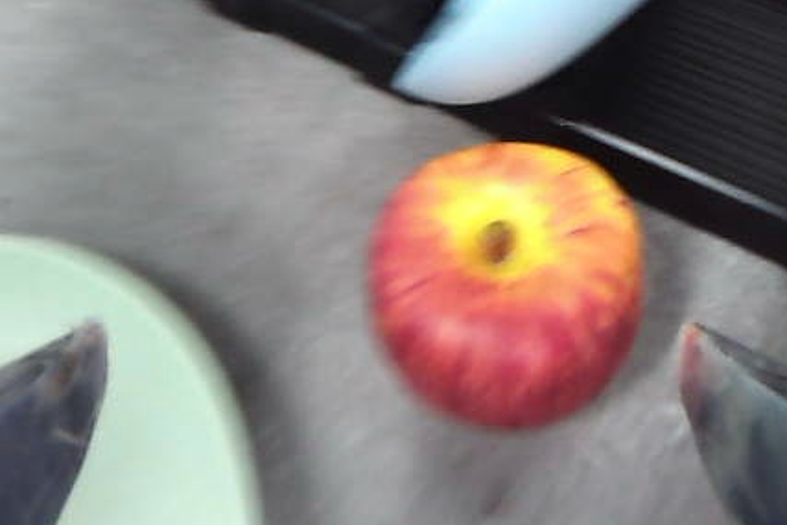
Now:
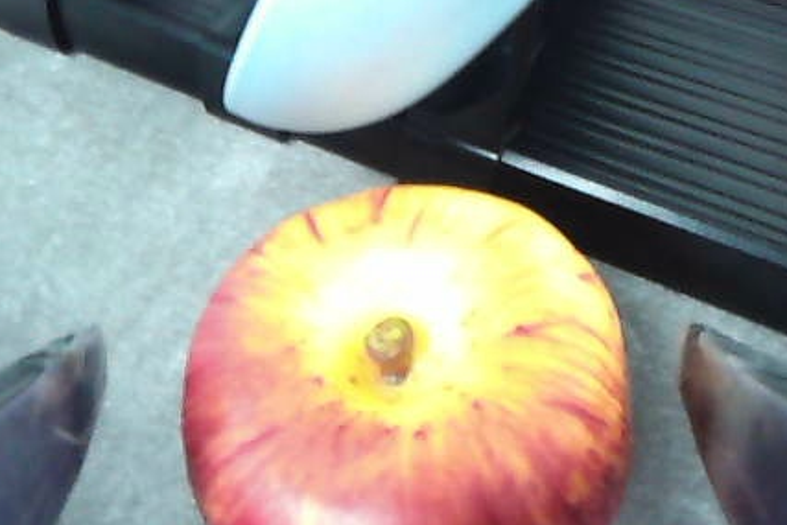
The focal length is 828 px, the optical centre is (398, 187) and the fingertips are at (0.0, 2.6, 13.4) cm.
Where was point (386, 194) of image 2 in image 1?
[494, 147]
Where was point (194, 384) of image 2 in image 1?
[379, 252]
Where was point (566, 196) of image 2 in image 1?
[615, 152]
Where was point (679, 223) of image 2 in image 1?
[695, 177]
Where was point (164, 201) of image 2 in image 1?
[327, 142]
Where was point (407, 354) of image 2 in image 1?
[505, 243]
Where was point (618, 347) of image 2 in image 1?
[637, 246]
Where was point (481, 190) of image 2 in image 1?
[555, 146]
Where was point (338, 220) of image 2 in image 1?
[466, 162]
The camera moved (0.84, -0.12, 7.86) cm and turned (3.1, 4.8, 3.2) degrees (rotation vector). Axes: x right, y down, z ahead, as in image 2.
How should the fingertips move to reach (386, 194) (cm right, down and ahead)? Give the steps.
Same point in image 1: (494, 147)
Lens distortion: small
With the camera's turn undone = (494, 147) rotated by (-3.1, -4.8, -3.2) degrees = (423, 189)
Parallax in x = 423 - 386 = 37 px
Pixels from centre = 423 - 398 = 25 px
Depth = (focal length * move right - pixels from centre * move ahead) / parallax = (828 * 0.84 - 25 * 7.86) / 37 = (695.52 - 196.5) / 37 = 499.02 / 37 = 13.5 cm
Right of the camera = (x - centre x) * depth / focal length = (386 - 398) * 13.5 / 828 = -0.2 cm
Down from the camera = (y - centre y) * depth / focal length = (194 - 187) * 13.5 / 828 = 0.1 cm
From the fingertips = (right, down, depth) - fingertips = (-0.2, 0.1, 13.5) - (0.0, 2.6, 13.4) = (-0.2, -2.5, 0.1) cm
Between the fingers? no
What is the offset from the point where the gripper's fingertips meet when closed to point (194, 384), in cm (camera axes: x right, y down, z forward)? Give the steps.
Same point in image 1: (379, 252)
Lens distortion: small
With the camera's turn undone = (379, 252) rotated by (-3.1, -4.8, -3.2) degrees = (314, 301)
Parallax in x = 314 - 194 = 120 px
Pixels from centre = 314 - 398 = -84 px
Depth = (focal length * move right - pixels from centre * move ahead) / parallax = (828 * 0.84 - (-84) * 7.86) / 120 = (695.52 - (-660.24)) / 120 = 1355.76 / 120 = 11.3 cm
Right of the camera = (x - centre x) * depth / focal length = (194 - 398) * 11.3 / 828 = -2.8 cm
Down from the camera = (y - centre y) * depth / focal length = (384 - 187) * 11.3 / 828 = 2.7 cm
From the fingertips = (right, down, depth) - fingertips = (-2.8, 2.7, 11.3) - (0.0, 2.6, 13.4) = (-2.8, 0.1, -2.1) cm
Between the fingers? maybe
